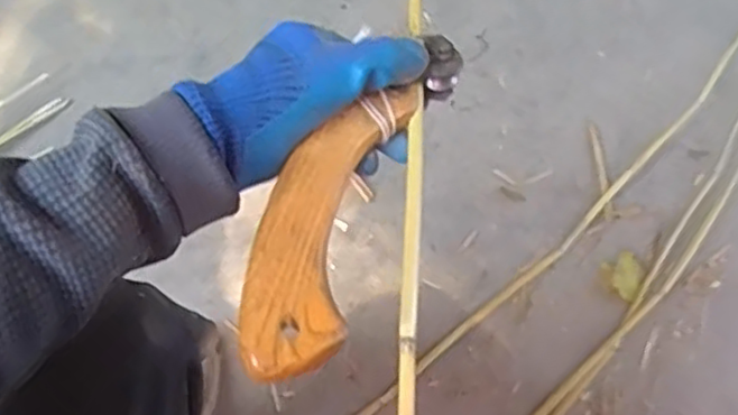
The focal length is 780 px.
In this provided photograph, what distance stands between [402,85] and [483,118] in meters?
0.767

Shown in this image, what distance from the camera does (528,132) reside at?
3.870ft

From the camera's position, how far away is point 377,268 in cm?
105.7

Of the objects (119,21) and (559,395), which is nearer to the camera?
(559,395)

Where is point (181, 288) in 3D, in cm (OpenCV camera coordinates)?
(-25.3, 10.9, 104.6)

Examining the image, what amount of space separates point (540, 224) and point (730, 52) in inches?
18.42

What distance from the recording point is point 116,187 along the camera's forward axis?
14.50 inches

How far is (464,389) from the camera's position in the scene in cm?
96.7

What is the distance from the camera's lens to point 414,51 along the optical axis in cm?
45.1

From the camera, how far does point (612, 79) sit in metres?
1.241

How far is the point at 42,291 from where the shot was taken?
0.353 metres

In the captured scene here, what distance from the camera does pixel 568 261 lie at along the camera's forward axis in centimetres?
105.1

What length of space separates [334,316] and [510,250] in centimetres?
74.0

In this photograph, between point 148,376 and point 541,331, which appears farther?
point 541,331

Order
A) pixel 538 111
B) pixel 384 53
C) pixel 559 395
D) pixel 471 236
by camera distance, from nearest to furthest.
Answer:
pixel 384 53 < pixel 559 395 < pixel 471 236 < pixel 538 111

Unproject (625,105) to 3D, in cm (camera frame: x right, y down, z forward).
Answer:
(39.8, -15.7, 120.7)

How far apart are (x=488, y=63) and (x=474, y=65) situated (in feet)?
0.078

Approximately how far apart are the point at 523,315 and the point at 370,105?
644mm

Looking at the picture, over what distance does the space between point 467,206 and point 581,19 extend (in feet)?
1.416

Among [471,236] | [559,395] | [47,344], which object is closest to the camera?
[47,344]

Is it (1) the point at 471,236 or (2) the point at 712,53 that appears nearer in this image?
(1) the point at 471,236

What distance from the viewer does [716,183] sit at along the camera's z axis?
112.4 cm

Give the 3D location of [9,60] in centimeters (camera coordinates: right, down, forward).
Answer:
(-52.8, -21.7, 114.3)
